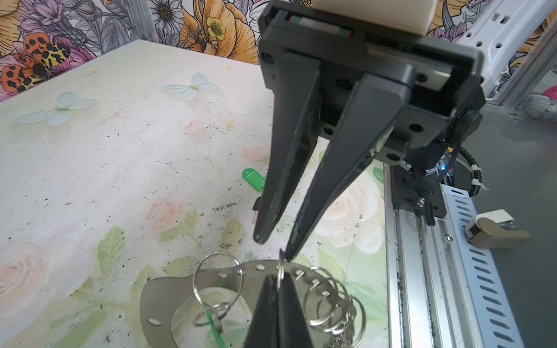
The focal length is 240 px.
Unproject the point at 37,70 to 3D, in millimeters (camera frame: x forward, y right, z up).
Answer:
(523, -543, 220)

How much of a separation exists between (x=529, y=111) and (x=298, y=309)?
2.428 feet

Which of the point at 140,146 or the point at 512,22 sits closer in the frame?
the point at 512,22

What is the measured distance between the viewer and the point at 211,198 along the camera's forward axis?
0.34m

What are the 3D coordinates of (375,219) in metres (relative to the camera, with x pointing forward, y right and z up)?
(0.335, 0.136, -0.058)

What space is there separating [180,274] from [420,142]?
26.2cm

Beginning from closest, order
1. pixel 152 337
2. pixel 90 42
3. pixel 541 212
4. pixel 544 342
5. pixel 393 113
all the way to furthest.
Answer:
pixel 393 113, pixel 152 337, pixel 544 342, pixel 541 212, pixel 90 42

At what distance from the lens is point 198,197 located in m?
0.34

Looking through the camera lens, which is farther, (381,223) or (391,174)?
(391,174)

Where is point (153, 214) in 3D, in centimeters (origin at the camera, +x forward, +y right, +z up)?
(31.7, -16.3, -4.8)

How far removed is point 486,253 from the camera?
31.3 centimetres

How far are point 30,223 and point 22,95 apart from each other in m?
0.34

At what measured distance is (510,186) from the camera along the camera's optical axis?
392mm

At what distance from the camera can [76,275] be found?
0.27 meters

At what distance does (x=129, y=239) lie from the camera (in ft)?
0.96

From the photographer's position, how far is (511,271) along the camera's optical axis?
299 millimetres

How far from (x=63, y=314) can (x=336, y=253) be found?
0.939ft

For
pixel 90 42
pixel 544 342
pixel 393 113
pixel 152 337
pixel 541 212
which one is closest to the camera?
pixel 393 113

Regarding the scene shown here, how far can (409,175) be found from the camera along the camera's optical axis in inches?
14.86

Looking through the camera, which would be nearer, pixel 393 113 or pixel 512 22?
pixel 393 113

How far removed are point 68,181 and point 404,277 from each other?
46.3 centimetres

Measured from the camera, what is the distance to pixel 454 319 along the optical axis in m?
0.26
